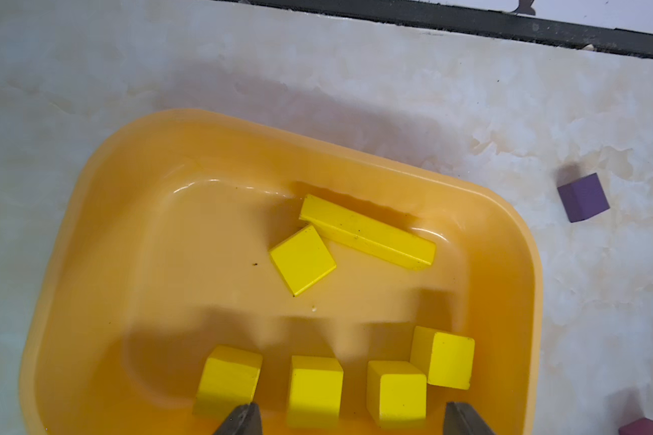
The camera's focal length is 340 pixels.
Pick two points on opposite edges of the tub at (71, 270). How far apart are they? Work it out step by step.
Physical size ≈ 24.9 cm
Edge pixels: (41, 293), (540, 339)
Apparent size = √((540 - 41)² + (339 - 293)²) = 501 px
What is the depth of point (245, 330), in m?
0.216
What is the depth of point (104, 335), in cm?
18.0
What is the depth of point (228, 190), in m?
0.222
